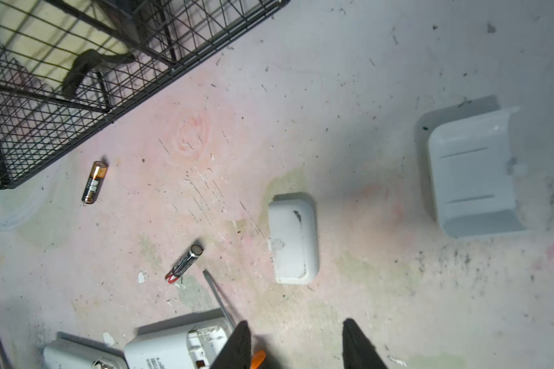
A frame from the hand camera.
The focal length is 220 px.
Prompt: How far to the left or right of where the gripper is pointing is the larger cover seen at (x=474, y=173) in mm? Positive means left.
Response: -96

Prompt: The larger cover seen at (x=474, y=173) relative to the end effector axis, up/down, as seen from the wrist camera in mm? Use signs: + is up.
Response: 49

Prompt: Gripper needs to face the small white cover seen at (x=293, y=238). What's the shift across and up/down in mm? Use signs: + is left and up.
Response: [-2, 3]

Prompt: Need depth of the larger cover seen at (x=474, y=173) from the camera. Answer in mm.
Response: 116

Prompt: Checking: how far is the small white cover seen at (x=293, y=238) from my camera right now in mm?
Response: 147

